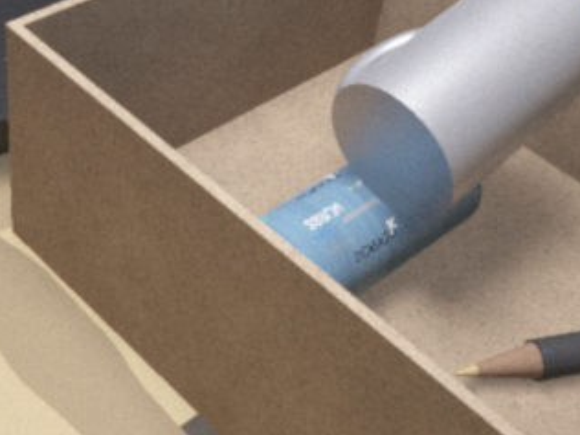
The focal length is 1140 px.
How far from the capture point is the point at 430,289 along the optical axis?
1.785ft

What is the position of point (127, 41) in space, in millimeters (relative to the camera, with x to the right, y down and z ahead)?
(-73, -80, 508)

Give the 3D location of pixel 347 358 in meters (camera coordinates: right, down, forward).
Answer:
(0.019, 0.047, 0.383)

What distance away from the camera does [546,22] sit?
0.483m

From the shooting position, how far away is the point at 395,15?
2.149ft

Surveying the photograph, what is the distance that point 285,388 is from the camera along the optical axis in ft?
1.377

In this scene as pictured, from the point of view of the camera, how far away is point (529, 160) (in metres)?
0.623

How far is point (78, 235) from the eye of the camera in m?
0.488

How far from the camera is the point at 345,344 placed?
0.381 metres

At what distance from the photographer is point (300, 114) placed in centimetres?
62.4

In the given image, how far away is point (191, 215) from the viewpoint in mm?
414
